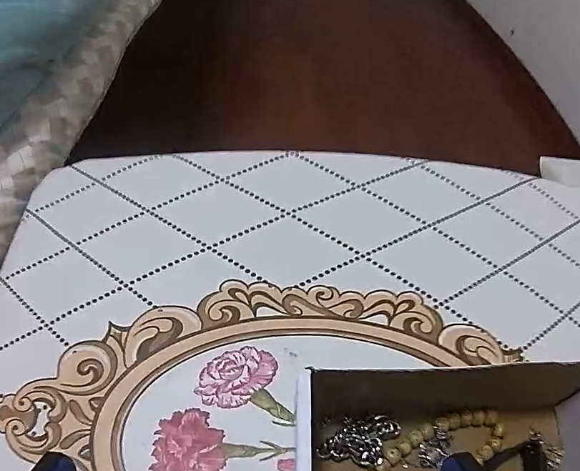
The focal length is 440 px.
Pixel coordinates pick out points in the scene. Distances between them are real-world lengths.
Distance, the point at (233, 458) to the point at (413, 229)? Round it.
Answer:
0.20 meters
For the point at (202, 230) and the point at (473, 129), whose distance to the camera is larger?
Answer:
the point at (473, 129)
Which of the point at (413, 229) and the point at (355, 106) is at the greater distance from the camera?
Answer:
the point at (355, 106)
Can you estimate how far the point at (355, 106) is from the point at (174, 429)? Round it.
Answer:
1.08 meters
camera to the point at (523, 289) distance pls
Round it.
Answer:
0.29 meters
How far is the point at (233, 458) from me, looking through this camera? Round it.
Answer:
0.21 meters
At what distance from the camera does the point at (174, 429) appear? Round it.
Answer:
0.22 meters
